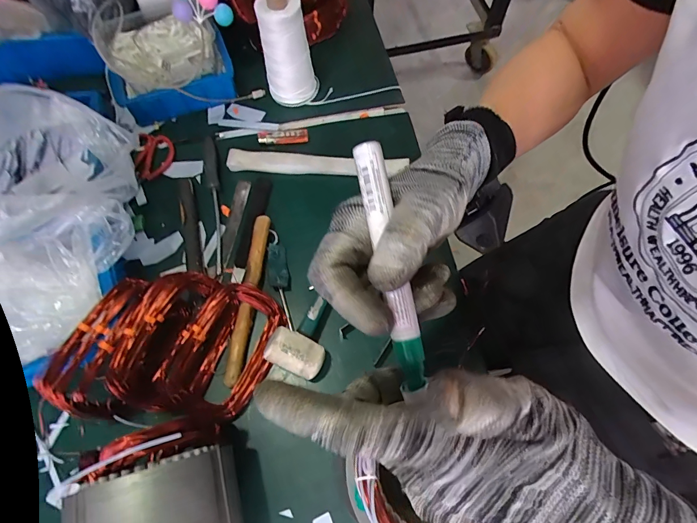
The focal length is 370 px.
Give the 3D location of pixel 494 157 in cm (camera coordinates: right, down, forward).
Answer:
(10.1, -7.2, 25.8)

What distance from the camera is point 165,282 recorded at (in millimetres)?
485

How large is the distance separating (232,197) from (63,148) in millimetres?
237

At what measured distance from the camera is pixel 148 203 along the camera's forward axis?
602 millimetres

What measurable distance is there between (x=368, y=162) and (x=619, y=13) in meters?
0.226

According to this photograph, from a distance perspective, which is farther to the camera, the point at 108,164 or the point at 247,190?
the point at 247,190

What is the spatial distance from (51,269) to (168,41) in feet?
1.264

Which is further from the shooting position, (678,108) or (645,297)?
(645,297)

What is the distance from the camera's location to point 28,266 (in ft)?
1.511

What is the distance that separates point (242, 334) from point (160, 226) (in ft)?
0.764

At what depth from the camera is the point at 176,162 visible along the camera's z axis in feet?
2.040

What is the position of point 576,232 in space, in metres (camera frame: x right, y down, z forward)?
(0.243, -0.031, 0.395)

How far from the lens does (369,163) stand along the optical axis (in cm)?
18.8

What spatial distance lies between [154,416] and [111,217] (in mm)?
257

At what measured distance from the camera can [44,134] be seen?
0.516m

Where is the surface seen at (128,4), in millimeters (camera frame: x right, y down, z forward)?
(-332, -388, 562)

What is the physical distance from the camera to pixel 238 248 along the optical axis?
0.574 metres

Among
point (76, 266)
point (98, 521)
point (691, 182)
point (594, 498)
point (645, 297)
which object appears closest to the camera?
point (594, 498)

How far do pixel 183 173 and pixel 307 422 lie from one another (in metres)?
0.572

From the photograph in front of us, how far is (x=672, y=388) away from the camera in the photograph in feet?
0.851

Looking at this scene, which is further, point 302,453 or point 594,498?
point 302,453

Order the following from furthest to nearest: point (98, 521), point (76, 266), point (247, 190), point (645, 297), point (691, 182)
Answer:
1. point (247, 190)
2. point (76, 266)
3. point (98, 521)
4. point (645, 297)
5. point (691, 182)

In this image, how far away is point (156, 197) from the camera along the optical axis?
1.978 ft
